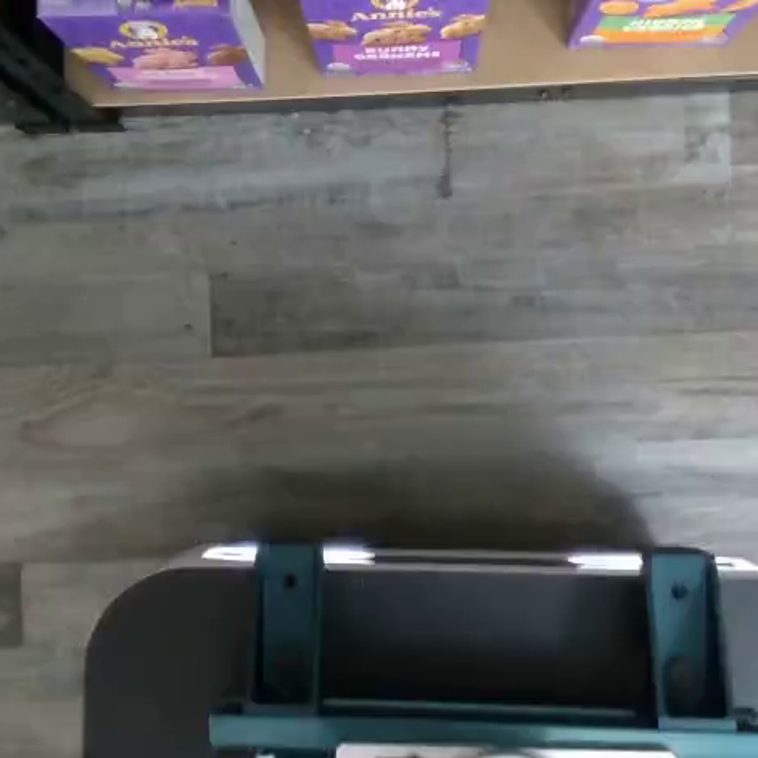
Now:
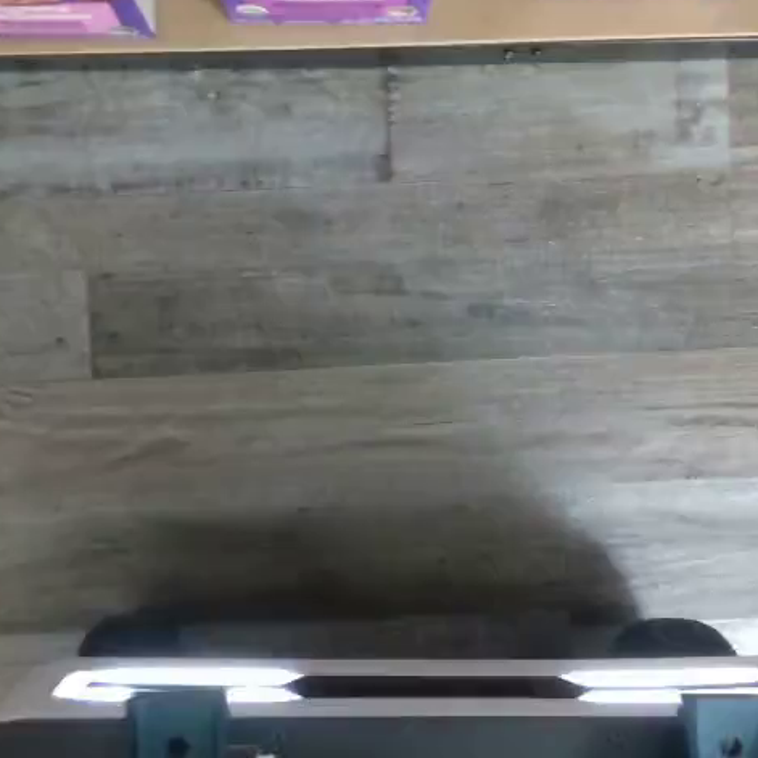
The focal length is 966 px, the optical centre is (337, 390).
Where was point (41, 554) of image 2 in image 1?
[172, 495]
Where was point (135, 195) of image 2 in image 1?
[247, 212]
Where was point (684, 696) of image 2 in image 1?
[645, 554]
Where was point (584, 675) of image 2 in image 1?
[585, 557]
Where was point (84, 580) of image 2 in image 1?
[205, 516]
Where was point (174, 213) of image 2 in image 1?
[277, 225]
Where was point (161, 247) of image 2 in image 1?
[267, 252]
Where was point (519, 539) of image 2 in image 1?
[555, 488]
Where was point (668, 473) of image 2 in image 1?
[681, 434]
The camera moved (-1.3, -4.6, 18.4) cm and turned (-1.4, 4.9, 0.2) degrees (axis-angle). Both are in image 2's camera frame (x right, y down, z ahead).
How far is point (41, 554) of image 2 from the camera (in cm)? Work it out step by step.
In image 1: (172, 495)
Lens distortion: small
Corrected for the turn = (172, 495) rotated by (1.4, -4.9, -0.2) degrees = (86, 474)
Shift in y = 474 - 554 = -80 px
Pixels from centre = 474 - 390 = 84 px
Depth = (focal length · move down - pixels from centre · move ahead) / shift = (966 · (-4.6) - 84 · 18.4) / (-80) = (-4443.6 - 1545.6) / (-80) = -5989.2 / (-80) = 74.9 cm
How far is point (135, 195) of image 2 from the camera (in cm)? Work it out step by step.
In image 1: (247, 212)
Lens distortion: small
Corrected for the turn = (247, 212) rotated by (1.4, -4.9, -0.2) degrees = (161, 186)
Shift in x = 161 - 135 = 26 px
Pixels from centre = 161 - 337 = -176 px
Depth = (focal length · move right - pixels from centre · move ahead) / shift = (966 · (-1.3) - (-176) · 18.4) / 26 = (-1255.8 - (-3238.4)) / 26 = 1982.6 / 26 = 76.3 cm
